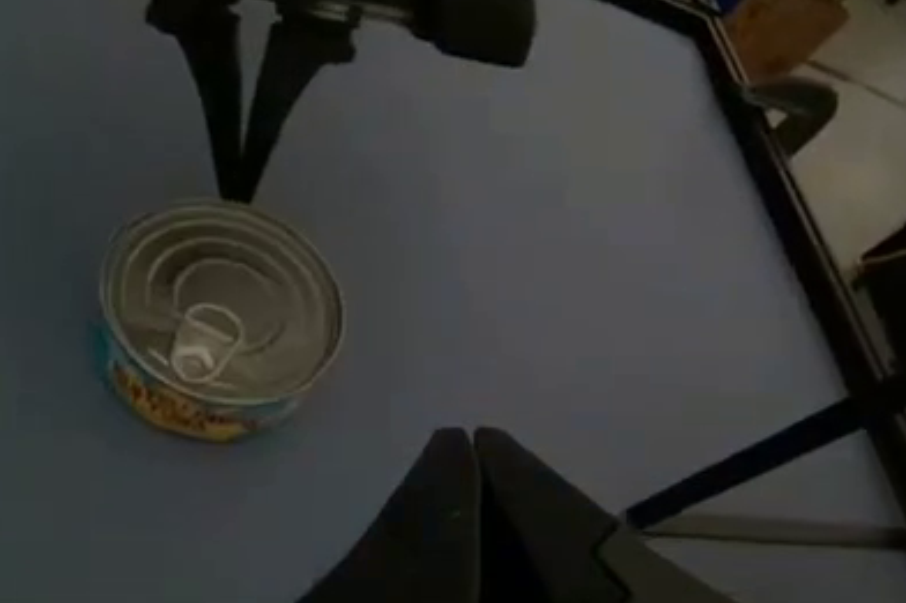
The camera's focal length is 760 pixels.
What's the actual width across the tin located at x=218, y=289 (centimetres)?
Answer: 8 centimetres
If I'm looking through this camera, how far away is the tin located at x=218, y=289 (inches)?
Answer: 11 inches
